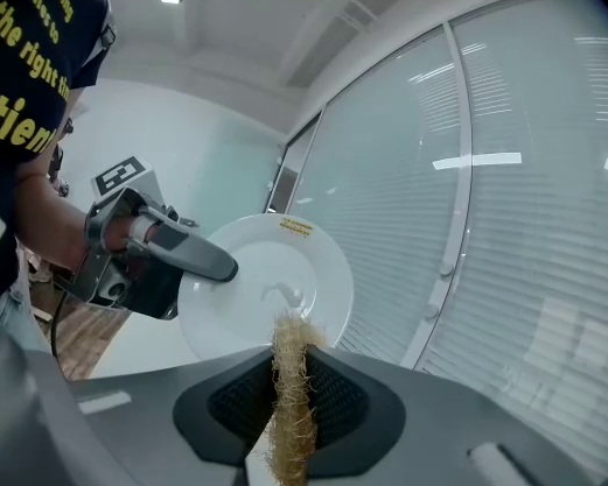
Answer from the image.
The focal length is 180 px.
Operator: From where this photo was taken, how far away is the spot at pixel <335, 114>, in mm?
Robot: 1131 mm.
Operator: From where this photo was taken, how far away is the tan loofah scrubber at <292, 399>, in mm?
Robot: 80 mm.
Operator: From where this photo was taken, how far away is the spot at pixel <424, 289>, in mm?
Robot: 370 mm.
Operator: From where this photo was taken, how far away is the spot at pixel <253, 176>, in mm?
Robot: 2077 mm.
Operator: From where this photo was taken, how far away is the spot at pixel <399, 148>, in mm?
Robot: 561 mm.
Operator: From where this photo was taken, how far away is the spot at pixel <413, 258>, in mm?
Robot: 422 mm.
